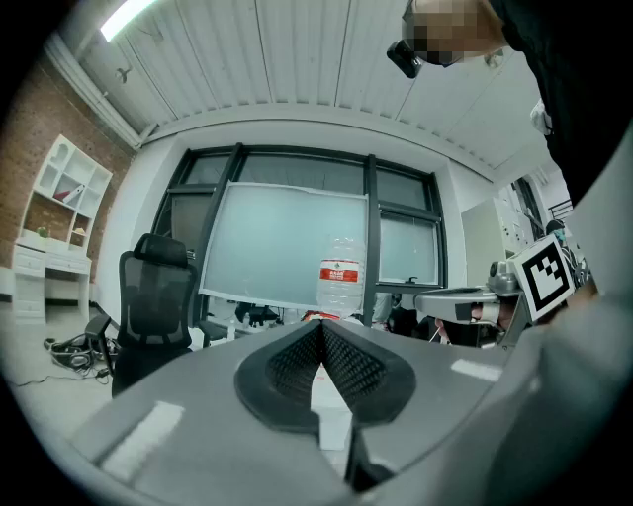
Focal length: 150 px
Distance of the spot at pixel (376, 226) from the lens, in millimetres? Approx. 1376 millimetres.
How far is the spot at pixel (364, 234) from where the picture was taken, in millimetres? Approx. 1437 millimetres.
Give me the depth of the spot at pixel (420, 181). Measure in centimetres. Approx. 170.6 centimetres.
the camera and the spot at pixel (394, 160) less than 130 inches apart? Yes.
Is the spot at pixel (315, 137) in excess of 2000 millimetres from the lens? No.
